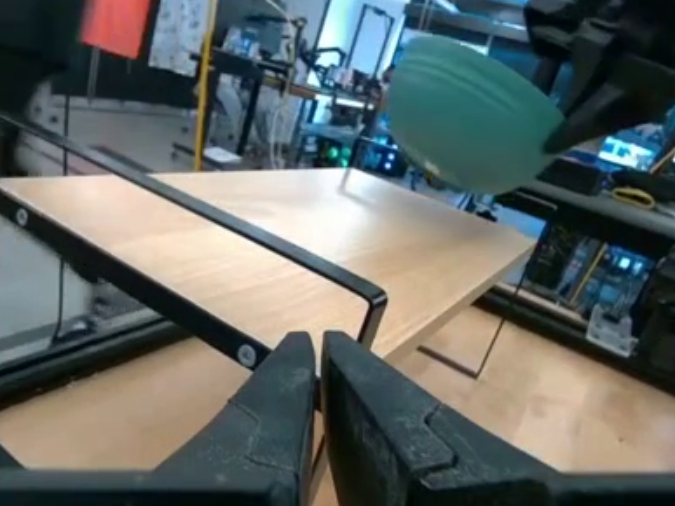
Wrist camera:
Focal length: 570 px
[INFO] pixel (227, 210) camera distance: 32.9 cm
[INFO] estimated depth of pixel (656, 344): 72.2 cm
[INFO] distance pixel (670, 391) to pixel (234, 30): 334.8 cm
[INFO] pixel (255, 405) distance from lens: 7.3 cm
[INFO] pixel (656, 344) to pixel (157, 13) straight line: 487.5 cm
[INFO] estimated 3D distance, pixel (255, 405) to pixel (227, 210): 26.6 cm
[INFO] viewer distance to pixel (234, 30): 349.3 cm
